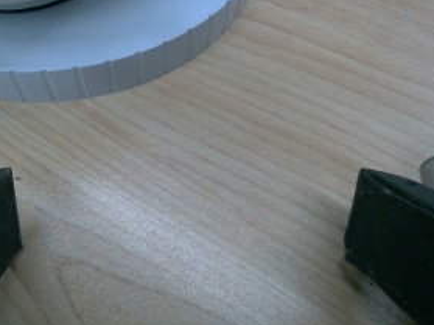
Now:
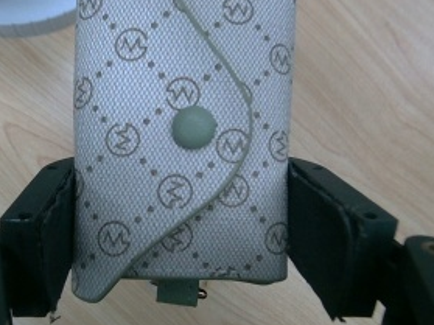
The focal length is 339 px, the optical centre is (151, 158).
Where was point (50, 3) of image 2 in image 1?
[135, 34]
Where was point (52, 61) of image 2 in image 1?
[141, 130]
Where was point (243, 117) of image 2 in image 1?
out of view
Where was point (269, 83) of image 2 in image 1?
out of view
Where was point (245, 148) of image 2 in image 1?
out of view
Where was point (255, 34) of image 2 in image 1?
out of view
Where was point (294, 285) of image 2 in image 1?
out of view
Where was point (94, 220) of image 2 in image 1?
out of view
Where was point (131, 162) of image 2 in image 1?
out of view
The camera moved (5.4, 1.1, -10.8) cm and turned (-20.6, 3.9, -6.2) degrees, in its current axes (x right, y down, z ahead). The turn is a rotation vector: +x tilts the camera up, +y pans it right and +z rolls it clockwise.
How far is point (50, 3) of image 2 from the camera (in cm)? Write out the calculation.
In image 1: (135, 34)
Lens distortion: small
Corrected for the turn = (135, 34) rotated by (20.6, -3.9, 6.2) degrees = (129, -137)
Parallax in y = -137 - 3 = -140 px
Pixels from centre = -137 - 158 = -295 px
Depth = (focal length * move down - pixels from centre * move ahead) / parallax = (339 * 1.1 - (-295) * (-10.8)) / (-140) = (372.9 - 3186) / (-140) = -2813.1 / (-140) = 20.1 cm
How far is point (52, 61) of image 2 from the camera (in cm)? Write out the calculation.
In image 1: (141, 130)
Lens distortion: small
Corrected for the turn = (141, 130) rotated by (20.6, -3.9, 6.2) degrees = (126, -5)
Parallax in x = 126 - 52 = 74 px
Pixels from centre = 126 - 151 = -25 px
Depth = (focal length * move right - pixels from centre * move ahead) / parallax = (339 * 5.4 - (-25) * (-10.8)) / 74 = (1830.6 - 270) / 74 = 1560.6 / 74 = 21.1 cm
